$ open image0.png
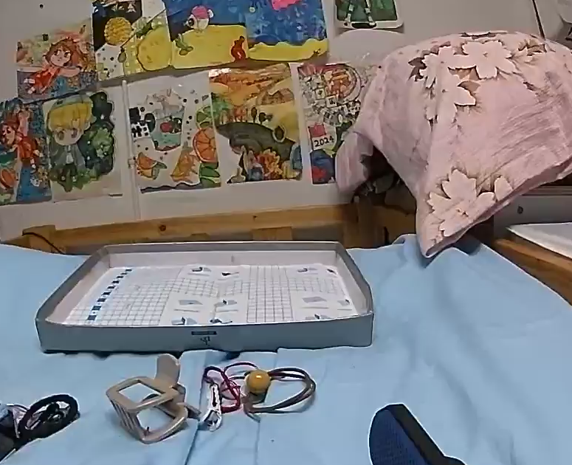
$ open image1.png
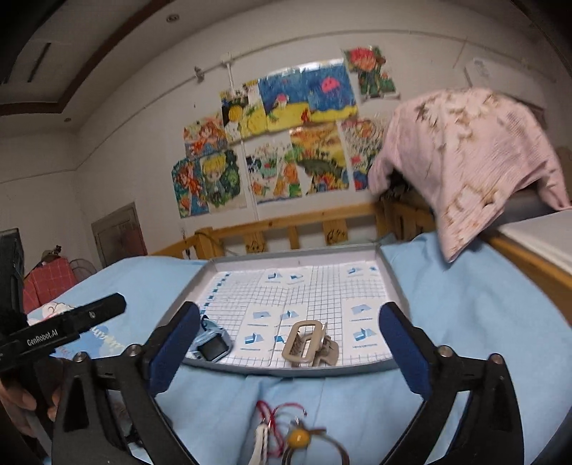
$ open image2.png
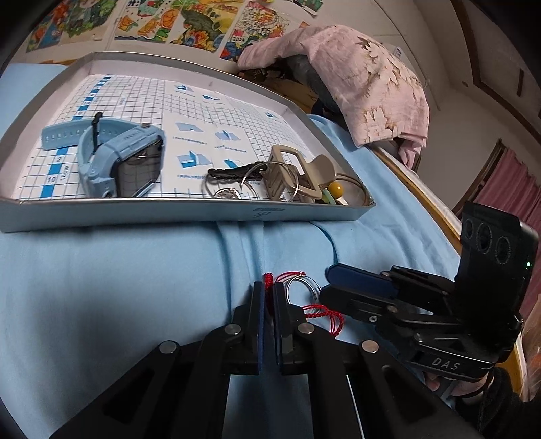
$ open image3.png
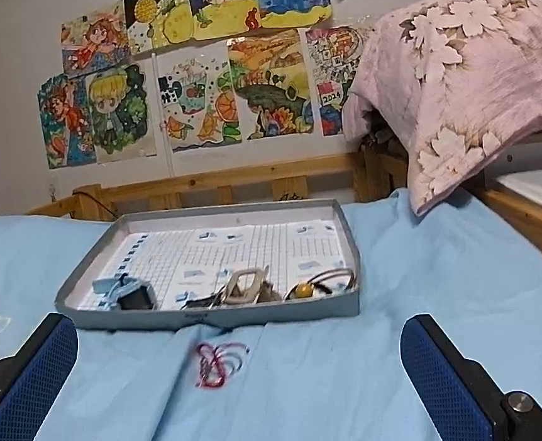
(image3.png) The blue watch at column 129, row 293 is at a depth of forty centimetres.
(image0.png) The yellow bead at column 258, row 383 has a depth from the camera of thirty-three centimetres.
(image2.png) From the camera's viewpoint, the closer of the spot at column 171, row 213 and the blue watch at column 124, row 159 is the blue watch at column 124, row 159.
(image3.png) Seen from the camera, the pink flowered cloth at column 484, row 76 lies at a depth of forty-eight centimetres.
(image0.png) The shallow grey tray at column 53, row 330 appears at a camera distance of forty-one centimetres.
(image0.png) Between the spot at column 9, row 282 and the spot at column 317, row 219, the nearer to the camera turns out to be the spot at column 9, row 282.
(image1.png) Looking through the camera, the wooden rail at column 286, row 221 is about one hundred fifteen centimetres away.
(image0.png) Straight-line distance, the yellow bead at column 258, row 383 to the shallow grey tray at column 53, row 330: twenty-three centimetres.
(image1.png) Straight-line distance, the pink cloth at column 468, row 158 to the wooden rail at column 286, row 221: ninety-five centimetres.
